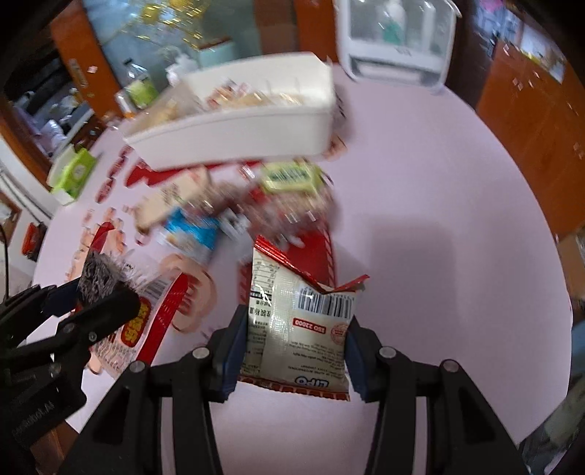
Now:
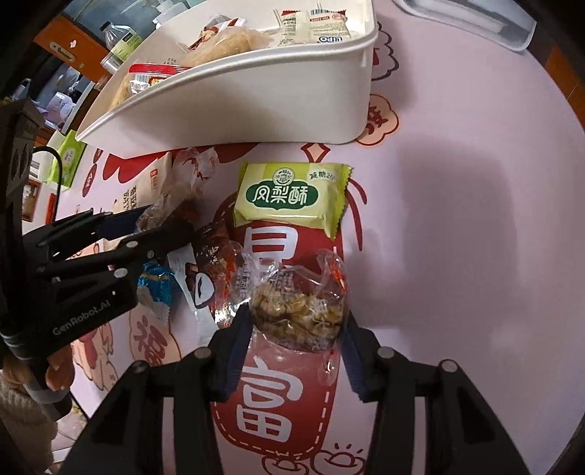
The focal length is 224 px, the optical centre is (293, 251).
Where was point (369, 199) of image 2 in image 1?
[334, 182]
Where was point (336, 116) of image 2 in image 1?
[315, 141]
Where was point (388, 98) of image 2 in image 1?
[340, 136]
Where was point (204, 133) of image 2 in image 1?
[237, 151]
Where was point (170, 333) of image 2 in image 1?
[205, 274]
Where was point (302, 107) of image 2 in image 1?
[300, 136]
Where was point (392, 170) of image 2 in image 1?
[344, 169]
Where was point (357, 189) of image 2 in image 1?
[327, 178]
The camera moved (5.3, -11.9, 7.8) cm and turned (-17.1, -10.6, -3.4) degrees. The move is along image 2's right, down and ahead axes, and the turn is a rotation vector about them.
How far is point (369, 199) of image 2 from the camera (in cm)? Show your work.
Same point in image 1: (334, 182)
Lens distortion: small
Without the rotation = (334, 182) rotated by (17.1, 10.6, 3.4) degrees = (397, 96)
Parallax in y = 96 - 199 = -103 px
Pixels from centre = 96 - 251 = -155 px
Depth = (focal length * move down - pixels from centre * move ahead) / parallax = (224 * (-11.9) - (-155) * 7.8) / (-103) = (-2665.6 - (-1209)) / (-103) = -1456.6 / (-103) = 14.1 cm
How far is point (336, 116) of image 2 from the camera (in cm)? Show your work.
Same point in image 1: (315, 141)
Lens distortion: too large to triangulate
Depth by eye ~ 11.0 cm
